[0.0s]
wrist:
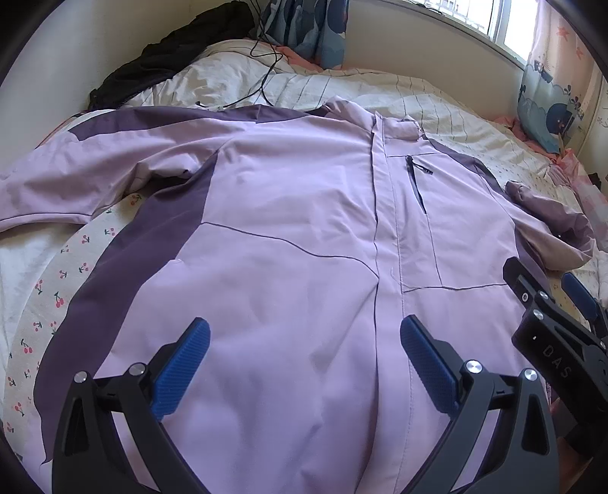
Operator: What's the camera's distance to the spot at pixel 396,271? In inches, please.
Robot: approx. 6.8 inches
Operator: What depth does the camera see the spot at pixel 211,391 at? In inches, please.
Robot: approx. 4.2 inches
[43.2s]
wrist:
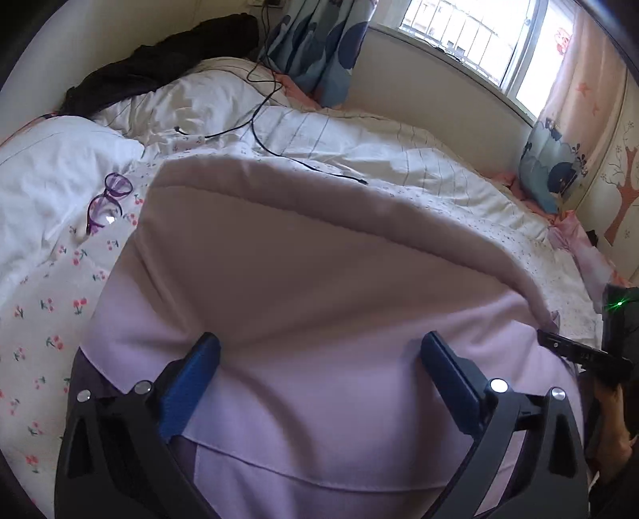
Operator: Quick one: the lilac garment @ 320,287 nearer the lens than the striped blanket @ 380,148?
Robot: yes
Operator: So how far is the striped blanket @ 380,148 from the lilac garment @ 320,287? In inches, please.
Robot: approx. 20.8 inches
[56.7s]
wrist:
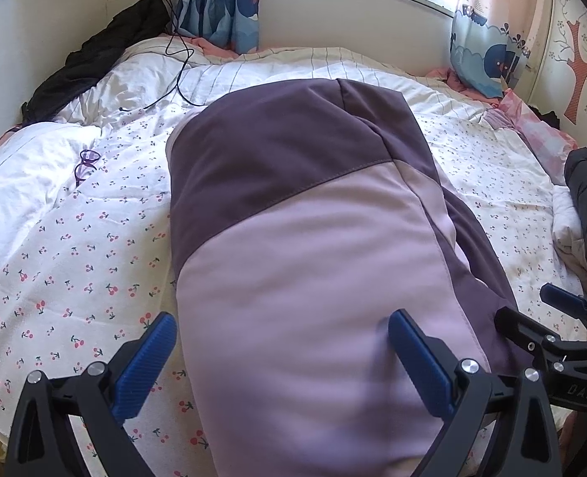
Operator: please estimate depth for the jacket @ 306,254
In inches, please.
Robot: approx. 5.3 inches
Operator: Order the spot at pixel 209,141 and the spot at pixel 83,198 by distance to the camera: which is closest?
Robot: the spot at pixel 209,141
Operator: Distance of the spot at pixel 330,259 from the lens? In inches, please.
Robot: approx. 5.3 inches
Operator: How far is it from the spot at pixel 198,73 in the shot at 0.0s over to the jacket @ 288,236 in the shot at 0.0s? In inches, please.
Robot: approx. 21.9 inches
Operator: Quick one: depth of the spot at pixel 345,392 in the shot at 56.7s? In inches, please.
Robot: approx. 3.9 inches
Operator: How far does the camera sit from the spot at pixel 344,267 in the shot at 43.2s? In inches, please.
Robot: approx. 5.0 inches
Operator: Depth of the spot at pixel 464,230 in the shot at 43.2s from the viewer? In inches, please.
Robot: approx. 5.2 inches
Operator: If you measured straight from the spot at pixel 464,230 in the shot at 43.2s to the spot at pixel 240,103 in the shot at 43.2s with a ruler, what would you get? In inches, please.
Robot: approx. 20.8 inches
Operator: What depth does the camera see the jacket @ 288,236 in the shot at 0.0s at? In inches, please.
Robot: approx. 7.2 inches
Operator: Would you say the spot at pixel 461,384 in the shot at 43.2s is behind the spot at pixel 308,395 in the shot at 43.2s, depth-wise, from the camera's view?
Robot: no
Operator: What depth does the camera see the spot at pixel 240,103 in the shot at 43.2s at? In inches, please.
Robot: approx. 17.1 inches
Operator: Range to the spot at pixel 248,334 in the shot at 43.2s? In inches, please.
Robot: approx. 4.6 inches
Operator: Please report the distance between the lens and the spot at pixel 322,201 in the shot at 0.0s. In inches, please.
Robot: approx. 8.2 inches
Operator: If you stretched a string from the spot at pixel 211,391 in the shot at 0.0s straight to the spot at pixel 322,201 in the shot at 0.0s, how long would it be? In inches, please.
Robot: approx. 6.9 inches
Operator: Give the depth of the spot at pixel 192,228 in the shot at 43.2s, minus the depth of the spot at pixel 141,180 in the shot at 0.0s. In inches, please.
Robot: -3.2 inches
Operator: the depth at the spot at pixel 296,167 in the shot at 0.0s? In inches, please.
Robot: approx. 9.3 inches
